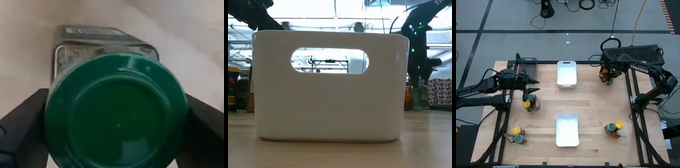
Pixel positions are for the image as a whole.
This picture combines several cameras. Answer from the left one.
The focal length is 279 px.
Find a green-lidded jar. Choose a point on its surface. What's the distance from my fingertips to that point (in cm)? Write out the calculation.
Where the fingertips would meet: pixel (113, 99), depth ~ 10.9 cm
Green-lidded jar: pixel (116, 116), depth ~ 8.1 cm
Ahead = object depth - fingertip depth = 8.1 - 10.9 = -2.8 cm
Right of the fingertips ~ -0.2 cm
Down from the fingertips ~ 0.1 cm
Total distance = sqrt(ahead**2 + right**2 + down**2) = sqrt((-2.8)**2 + (-0.2)**2 + 0.1**2) = 2.8 cm
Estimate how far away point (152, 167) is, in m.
0.08
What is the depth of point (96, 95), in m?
0.08
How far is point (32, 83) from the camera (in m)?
0.20
